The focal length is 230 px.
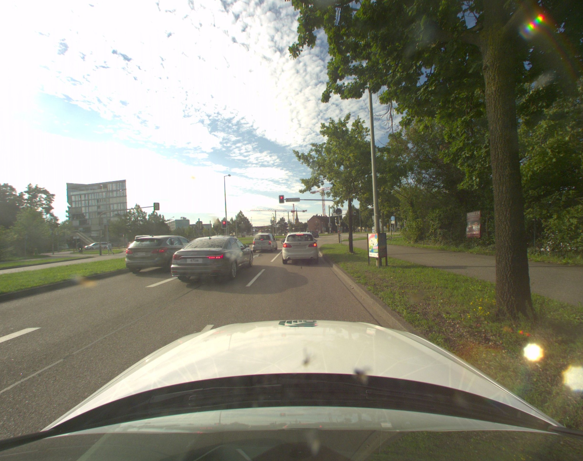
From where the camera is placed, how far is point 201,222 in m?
27.4

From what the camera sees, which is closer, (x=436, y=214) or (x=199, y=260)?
(x=199, y=260)

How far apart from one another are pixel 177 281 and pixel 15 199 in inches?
2889

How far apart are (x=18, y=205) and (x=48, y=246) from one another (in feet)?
116

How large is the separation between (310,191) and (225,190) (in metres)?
20.7

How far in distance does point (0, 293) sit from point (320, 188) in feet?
47.2

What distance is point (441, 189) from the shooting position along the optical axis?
1199 centimetres

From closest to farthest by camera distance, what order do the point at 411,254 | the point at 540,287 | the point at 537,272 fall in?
the point at 540,287
the point at 537,272
the point at 411,254

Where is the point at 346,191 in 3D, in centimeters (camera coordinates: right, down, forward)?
(313, -214, 1301)

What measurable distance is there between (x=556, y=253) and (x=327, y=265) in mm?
7475

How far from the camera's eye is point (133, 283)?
776 centimetres

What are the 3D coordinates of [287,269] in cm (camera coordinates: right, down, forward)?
(-17, 160, 966)

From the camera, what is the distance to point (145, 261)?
9500 millimetres

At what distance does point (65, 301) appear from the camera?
19.0ft

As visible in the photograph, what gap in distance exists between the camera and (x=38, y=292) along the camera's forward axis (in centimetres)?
680

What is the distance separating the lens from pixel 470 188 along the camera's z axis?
1258 centimetres

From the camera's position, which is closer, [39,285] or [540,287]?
[540,287]

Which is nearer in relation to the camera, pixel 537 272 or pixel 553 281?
pixel 553 281

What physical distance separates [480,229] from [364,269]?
21.6 feet

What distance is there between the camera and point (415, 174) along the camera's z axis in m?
12.4

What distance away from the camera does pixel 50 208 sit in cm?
5378

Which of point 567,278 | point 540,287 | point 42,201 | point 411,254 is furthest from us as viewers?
point 42,201

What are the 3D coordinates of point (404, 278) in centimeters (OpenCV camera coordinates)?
(307, 128, 623)
